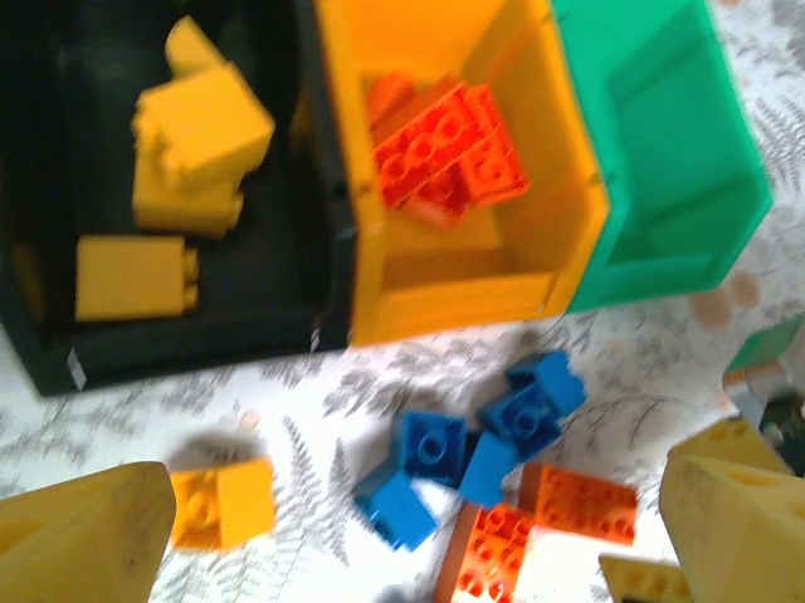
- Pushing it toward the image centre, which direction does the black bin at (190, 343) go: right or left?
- Right.
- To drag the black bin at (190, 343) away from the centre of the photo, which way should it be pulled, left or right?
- Left.
